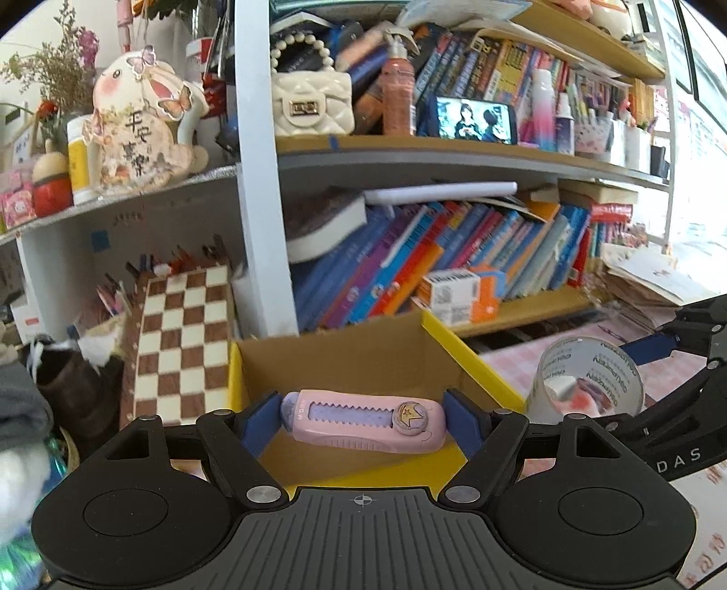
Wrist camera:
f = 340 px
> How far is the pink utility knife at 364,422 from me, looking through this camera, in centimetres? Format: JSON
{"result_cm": 13.5}
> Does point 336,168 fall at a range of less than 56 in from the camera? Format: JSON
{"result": true}
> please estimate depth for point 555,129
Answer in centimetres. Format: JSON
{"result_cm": 45.6}
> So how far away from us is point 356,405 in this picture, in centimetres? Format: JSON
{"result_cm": 13.9}
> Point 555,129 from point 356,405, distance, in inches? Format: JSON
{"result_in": 23.0}
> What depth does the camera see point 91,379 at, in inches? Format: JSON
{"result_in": 11.5}
